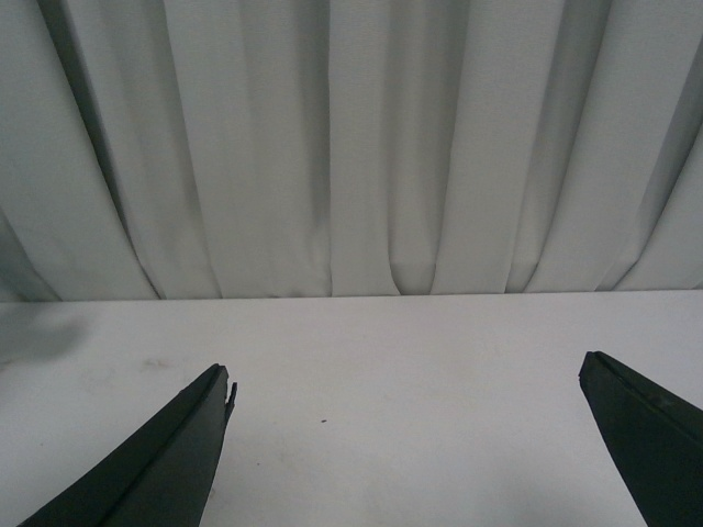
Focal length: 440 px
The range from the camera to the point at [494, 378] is 446 millimeters.
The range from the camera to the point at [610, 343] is 487 millimeters.
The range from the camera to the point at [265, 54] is 391 millimeters.
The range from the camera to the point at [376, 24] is 365 millimeters.
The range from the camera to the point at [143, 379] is 456 millimeters.
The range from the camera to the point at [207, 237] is 503 millimeters.
